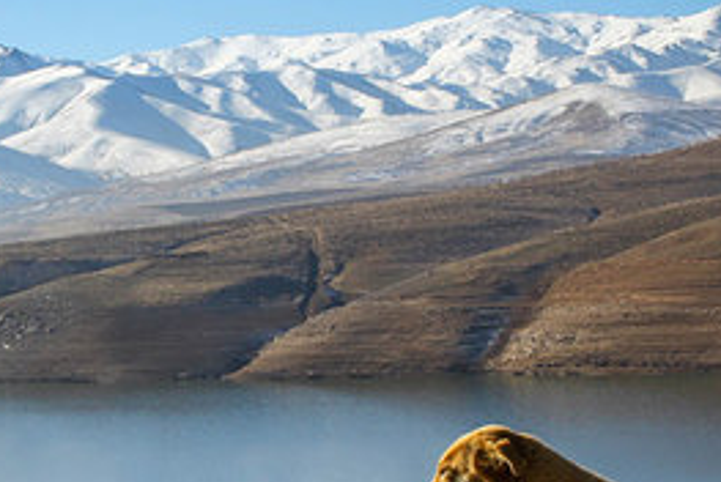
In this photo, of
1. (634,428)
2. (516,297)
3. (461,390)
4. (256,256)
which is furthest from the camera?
(256,256)

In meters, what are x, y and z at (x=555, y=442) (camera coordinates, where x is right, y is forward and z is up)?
(5.31, 36.88, -5.56)

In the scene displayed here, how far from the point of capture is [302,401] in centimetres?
4998

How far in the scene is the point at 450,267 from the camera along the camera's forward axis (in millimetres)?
67551

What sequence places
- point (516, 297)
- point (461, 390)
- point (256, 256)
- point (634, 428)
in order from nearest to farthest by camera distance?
point (634, 428)
point (461, 390)
point (516, 297)
point (256, 256)

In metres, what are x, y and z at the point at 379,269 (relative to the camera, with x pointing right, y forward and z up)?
(0.97, 70.50, -1.55)

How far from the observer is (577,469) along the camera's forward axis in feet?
18.7

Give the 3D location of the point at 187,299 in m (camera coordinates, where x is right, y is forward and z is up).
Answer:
(-8.78, 66.38, -3.00)

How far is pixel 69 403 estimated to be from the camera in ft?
175

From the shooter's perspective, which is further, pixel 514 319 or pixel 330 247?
pixel 330 247

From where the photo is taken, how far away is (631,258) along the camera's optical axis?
204ft

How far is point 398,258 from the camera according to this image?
72074 mm

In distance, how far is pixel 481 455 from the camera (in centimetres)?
577

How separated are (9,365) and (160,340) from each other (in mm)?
7815

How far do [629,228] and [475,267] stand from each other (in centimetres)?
817

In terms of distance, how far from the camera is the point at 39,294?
230 feet

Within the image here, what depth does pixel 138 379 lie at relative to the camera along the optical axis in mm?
58198

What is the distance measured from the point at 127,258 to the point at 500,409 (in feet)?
128

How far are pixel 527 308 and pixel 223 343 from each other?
13978mm

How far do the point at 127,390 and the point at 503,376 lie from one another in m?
16.0

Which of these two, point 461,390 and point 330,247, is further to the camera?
point 330,247

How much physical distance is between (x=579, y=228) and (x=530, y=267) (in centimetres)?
683

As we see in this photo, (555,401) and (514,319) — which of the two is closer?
(555,401)
